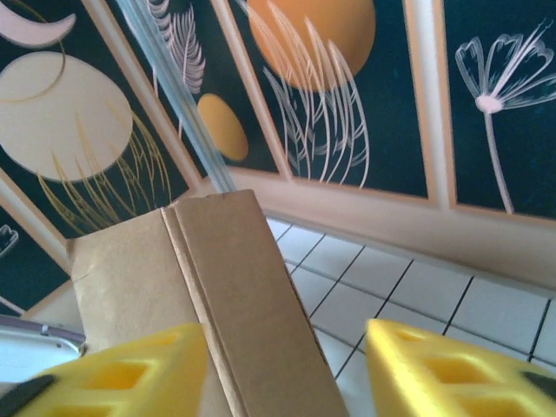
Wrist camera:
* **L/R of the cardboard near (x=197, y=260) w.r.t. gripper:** Left.
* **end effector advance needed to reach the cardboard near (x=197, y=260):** 6.8 centimetres.
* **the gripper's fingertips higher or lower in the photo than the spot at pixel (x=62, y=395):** Higher.
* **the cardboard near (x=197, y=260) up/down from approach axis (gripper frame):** Down 2.1 centimetres.
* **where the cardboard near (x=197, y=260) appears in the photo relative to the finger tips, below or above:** Above.
